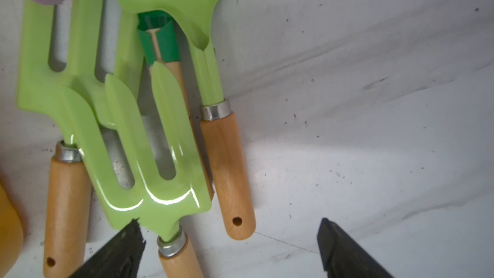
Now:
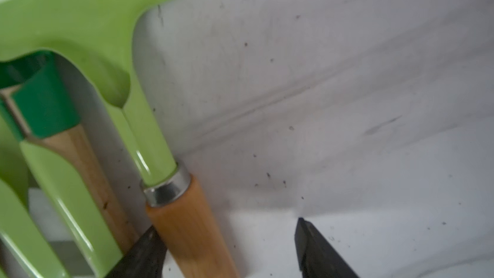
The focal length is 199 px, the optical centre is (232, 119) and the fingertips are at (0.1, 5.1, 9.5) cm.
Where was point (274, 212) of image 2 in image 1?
[297, 147]
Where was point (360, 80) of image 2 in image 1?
[361, 49]
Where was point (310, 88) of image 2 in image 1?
[327, 52]
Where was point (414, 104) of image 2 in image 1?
[398, 68]
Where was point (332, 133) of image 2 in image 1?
[340, 86]
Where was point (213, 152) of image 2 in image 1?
[259, 94]
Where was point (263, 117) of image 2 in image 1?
[294, 71]
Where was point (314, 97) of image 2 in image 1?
[329, 58]
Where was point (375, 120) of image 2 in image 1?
[370, 79]
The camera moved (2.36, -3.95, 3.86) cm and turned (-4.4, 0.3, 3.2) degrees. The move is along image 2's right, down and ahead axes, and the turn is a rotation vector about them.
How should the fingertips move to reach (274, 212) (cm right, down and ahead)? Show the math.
Same point in image 1: (297, 147)
Lens distortion: small
With the camera's turn undone = (297, 147) rotated by (4.4, -0.3, -3.2) degrees = (296, 128)
Parallax in y = 128 - 212 = -84 px
Pixels from centre = 128 - 119 = 9 px
Depth = (focal length × move down - pixels from centre × move ahead) / parallax = (199 × (-3.95) - 9 × 3.86) / (-84) = (-786.05 - 34.74) / (-84) = -820.79 / (-84) = 9.8 cm
Right of the camera ≈ 2.0 cm
Down from the camera ≈ 4.3 cm
From the fingertips = (right, down, depth) - fingertips = (2.0, 4.3, 9.8) - (0.1, 5.1, 9.5) = (1.9, -0.8, 0.3) cm
If I closed now, would that point be between the fingertips? maybe
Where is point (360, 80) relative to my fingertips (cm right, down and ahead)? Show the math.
Same point in image 1: (361, 49)
Lens distortion: small, but non-square pixels can throw off triangulation
Depth ≈ 8.1 cm
Right of the camera = (x - centre x) × depth / focal length = (360 - 232) × 8.1 / 199 = 5.2 cm
Down from the camera = (y - centre y) × depth / focal length = (80 - 119) × 8.1 / 199 = -1.6 cm
From the fingertips = (right, down, depth) - fingertips = (5.2, -1.6, 8.1) - (0.1, 5.1, 9.5) = (5.1, -6.7, -1.4) cm
If I closed now, would that point be between the fingertips? no
